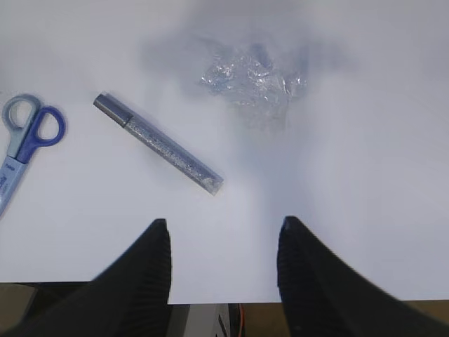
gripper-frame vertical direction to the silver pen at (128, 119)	down
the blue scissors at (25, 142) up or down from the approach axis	down
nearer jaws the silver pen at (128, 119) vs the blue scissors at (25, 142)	the silver pen
